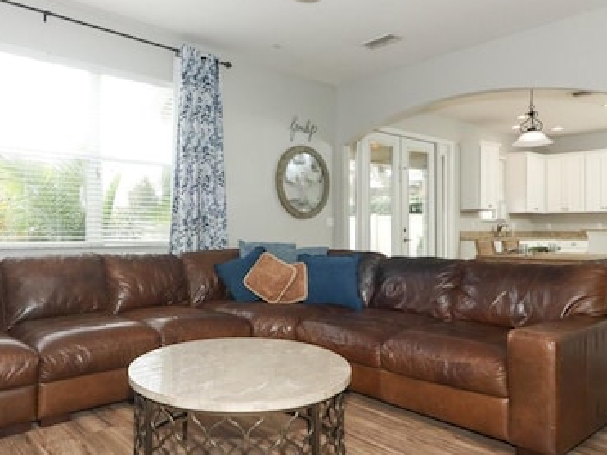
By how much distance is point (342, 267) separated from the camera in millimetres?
3869

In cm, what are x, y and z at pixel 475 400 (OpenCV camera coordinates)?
(87, 89, 261)

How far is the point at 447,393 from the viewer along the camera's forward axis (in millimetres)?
2718

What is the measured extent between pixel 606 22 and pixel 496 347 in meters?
3.21

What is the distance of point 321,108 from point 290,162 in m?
0.95

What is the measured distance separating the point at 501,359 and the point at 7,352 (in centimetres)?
252

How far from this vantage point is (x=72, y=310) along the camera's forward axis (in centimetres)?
323

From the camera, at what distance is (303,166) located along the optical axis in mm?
5828

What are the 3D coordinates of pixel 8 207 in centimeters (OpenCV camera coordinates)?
(-229, -16, 351)

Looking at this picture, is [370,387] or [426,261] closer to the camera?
[370,387]

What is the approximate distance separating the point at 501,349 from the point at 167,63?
371 centimetres

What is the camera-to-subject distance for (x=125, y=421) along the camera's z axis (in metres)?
2.68

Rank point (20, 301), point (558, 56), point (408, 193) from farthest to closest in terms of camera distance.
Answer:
point (408, 193) > point (558, 56) > point (20, 301)

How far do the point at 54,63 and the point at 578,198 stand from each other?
318 inches

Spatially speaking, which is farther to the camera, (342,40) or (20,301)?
(342,40)

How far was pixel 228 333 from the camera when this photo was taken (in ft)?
10.8

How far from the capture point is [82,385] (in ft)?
8.64

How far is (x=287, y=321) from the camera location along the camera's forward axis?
3.49 metres

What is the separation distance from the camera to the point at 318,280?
3894 mm

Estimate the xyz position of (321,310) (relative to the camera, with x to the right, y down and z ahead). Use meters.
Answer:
(0.12, 0.62, 3.67)

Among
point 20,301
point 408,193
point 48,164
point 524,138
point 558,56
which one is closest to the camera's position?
point 20,301

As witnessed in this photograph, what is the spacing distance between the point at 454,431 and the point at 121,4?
3.90 meters

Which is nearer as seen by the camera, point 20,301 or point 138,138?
point 20,301
